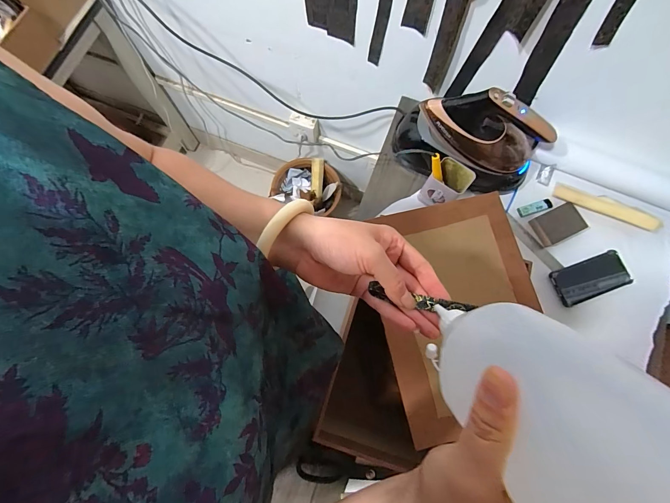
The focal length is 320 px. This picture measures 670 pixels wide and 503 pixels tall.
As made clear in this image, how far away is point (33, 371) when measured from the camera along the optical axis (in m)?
0.133

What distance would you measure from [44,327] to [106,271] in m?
0.036

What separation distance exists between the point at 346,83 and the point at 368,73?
82 millimetres

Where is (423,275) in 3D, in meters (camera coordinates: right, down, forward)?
(0.081, 0.022, 0.294)

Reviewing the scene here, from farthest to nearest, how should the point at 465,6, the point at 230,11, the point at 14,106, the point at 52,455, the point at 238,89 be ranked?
the point at 238,89 > the point at 230,11 > the point at 465,6 > the point at 14,106 > the point at 52,455

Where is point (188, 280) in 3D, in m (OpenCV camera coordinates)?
(-0.091, 0.018, 0.200)

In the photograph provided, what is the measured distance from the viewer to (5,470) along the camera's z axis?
12.0 centimetres

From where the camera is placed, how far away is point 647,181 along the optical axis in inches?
27.64

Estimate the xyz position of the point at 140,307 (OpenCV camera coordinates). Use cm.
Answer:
(-10.6, 3.1, 17.5)

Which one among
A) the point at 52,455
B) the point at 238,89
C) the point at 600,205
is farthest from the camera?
the point at 238,89

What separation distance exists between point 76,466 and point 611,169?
96.5 cm

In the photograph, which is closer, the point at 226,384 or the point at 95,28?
the point at 226,384

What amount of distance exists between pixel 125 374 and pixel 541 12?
2.401 feet

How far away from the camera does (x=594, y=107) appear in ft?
2.072

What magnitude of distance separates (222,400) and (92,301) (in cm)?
9.5

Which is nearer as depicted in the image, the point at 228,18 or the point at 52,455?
the point at 52,455

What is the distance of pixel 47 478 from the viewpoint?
0.132 metres

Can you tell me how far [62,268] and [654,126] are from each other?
91.2 centimetres

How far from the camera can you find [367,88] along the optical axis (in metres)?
0.815

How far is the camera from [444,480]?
0.536 ft

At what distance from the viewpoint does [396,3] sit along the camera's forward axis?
0.601 m

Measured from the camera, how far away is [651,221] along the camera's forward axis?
2.277ft

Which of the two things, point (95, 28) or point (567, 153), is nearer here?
point (567, 153)
